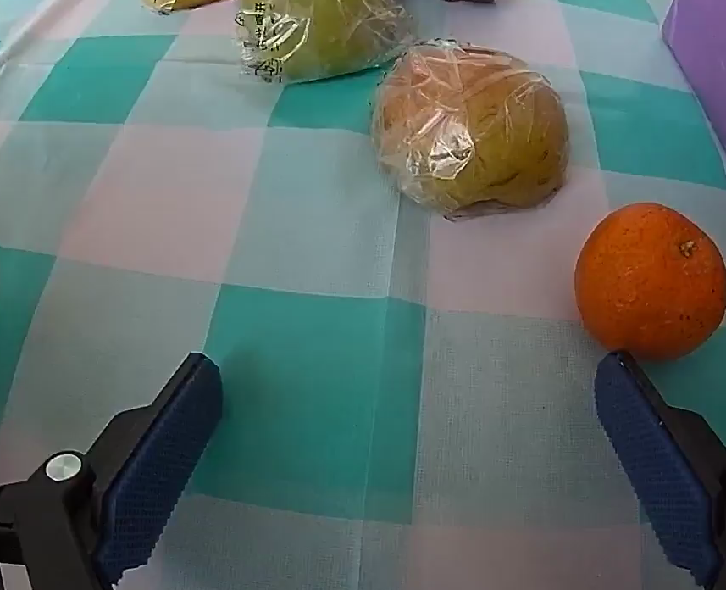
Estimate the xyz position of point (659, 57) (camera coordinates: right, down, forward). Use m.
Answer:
(0.135, -0.106, 0.192)

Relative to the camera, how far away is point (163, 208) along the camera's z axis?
15.1 centimetres

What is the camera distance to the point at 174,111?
0.561 feet

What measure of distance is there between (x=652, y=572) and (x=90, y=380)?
5.92 inches

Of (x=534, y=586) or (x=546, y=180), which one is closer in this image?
(x=534, y=586)

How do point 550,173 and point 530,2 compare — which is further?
point 530,2

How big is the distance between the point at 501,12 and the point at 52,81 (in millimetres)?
203

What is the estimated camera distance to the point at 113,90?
0.18 metres

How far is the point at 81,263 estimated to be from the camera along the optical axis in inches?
5.59

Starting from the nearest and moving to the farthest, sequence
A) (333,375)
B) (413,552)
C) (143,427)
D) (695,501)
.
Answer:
(695,501)
(143,427)
(413,552)
(333,375)

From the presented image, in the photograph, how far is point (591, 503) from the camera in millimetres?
110

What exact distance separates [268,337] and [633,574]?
109 mm

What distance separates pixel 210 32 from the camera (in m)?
0.19

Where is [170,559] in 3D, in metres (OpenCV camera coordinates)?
(-0.046, 0.063, 0.106)

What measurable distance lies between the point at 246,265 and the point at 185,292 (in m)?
0.02

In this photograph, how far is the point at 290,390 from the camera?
0.13 meters

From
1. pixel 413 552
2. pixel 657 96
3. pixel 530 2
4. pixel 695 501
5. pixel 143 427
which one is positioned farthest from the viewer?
pixel 530 2

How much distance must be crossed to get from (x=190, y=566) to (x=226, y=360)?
5.3cm

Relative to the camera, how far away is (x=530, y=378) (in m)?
0.13

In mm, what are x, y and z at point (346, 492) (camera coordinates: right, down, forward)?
(-4, 45, 114)

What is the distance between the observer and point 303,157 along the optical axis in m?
0.16

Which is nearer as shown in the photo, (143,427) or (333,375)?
(143,427)

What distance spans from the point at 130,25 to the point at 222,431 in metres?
0.19
